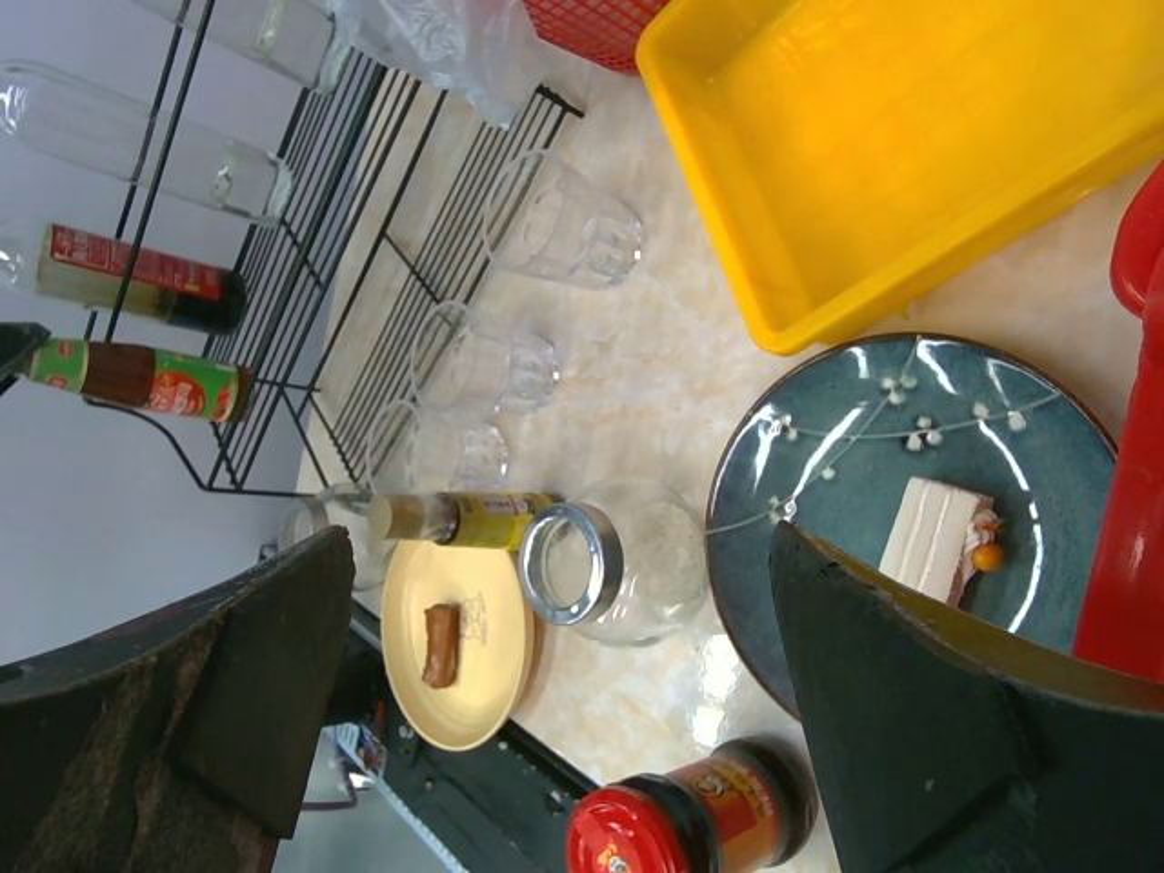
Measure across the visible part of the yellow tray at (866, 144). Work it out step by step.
Real span ≈ 20.9 cm
Edge pixels: (686, 176), (1117, 176)
Span in pixels = 1117 − 686 = 431 px
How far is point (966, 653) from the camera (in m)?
0.083
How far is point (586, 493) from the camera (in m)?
0.473
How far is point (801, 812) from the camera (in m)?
0.375
